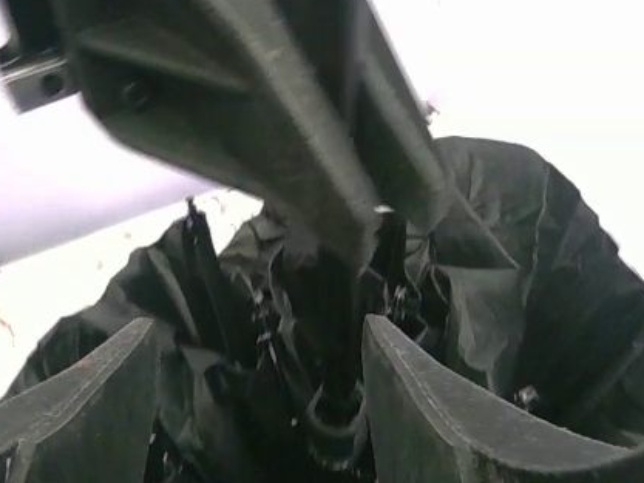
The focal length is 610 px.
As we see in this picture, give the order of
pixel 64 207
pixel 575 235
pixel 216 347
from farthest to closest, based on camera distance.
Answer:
pixel 64 207
pixel 575 235
pixel 216 347

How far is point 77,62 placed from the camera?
0.132 metres

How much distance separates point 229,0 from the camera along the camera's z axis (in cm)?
10.1

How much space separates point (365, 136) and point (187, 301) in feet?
0.641

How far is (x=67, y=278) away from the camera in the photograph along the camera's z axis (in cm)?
69.3

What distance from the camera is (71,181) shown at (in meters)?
0.739

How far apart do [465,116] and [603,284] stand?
0.608 meters

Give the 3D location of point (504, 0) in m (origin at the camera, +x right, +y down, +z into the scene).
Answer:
(0.214, -0.283, 0.729)

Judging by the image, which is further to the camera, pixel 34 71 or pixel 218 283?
pixel 218 283

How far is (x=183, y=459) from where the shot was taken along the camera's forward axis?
0.227 metres

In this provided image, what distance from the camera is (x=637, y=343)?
0.947 feet

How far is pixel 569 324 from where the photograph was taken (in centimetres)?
30.1

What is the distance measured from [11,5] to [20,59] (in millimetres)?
12

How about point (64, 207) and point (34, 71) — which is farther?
point (64, 207)

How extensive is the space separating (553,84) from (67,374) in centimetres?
71.1

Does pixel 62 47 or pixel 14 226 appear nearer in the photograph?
pixel 62 47

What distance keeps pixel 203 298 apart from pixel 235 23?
0.631ft

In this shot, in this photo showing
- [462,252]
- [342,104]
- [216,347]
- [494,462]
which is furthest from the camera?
[462,252]

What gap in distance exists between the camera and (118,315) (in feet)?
0.996

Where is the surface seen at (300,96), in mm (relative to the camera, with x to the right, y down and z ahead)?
(-4, -25, 103)

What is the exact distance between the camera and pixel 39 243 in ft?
2.533

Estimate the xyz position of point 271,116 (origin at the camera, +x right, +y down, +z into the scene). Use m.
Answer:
(-0.009, -0.022, 0.109)

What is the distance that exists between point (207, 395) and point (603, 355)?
0.613ft
